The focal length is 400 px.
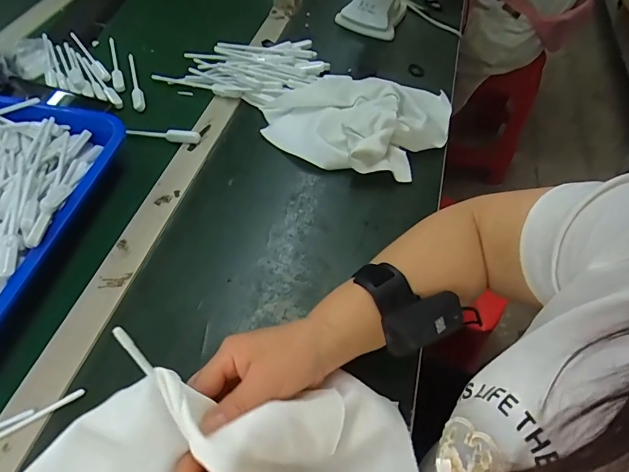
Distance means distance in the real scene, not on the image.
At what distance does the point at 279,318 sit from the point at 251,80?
1.165 feet

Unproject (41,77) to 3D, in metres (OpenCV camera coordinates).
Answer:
(-0.406, -0.236, 0.602)

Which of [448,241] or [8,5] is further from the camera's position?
[8,5]

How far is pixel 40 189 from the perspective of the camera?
448 mm

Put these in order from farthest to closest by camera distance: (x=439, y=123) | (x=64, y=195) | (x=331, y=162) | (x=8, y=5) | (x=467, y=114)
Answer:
1. (x=467, y=114)
2. (x=8, y=5)
3. (x=439, y=123)
4. (x=331, y=162)
5. (x=64, y=195)

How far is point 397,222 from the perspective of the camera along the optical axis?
486mm

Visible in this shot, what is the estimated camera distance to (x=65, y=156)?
0.481m

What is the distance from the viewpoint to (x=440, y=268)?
1.183ft

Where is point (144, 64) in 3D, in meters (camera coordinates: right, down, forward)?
(-0.268, -0.271, 0.637)

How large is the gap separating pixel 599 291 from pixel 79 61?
73.3 cm

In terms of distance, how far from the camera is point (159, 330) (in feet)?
1.253

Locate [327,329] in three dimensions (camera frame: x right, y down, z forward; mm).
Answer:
(10, 74, 320)

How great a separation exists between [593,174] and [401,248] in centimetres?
176.7

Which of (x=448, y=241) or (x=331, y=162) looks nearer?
(x=448, y=241)

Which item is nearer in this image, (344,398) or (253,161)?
(344,398)

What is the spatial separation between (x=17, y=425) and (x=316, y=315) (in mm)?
262

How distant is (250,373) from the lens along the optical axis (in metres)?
0.296

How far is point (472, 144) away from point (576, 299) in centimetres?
137.5

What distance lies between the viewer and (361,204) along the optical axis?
0.493m

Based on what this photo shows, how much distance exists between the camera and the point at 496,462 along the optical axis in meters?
0.255

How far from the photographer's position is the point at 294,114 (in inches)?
22.45

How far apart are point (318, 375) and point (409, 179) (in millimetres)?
283

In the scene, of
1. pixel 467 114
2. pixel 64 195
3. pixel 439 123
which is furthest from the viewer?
pixel 467 114
